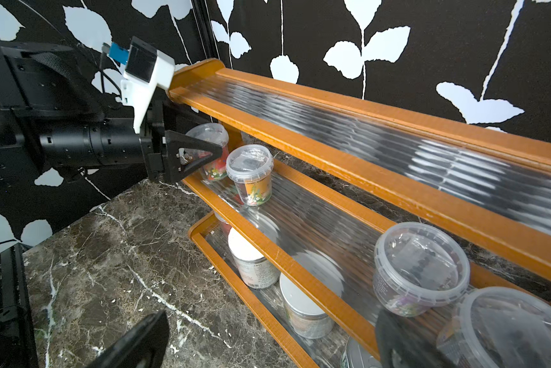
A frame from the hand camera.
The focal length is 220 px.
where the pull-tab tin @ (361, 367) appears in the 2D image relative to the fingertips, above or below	below
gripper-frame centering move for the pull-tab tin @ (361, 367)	right: 10.8 cm, then down: 19.1 cm
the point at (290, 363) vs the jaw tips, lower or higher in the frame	lower
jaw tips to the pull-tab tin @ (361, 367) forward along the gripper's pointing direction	8.2 cm
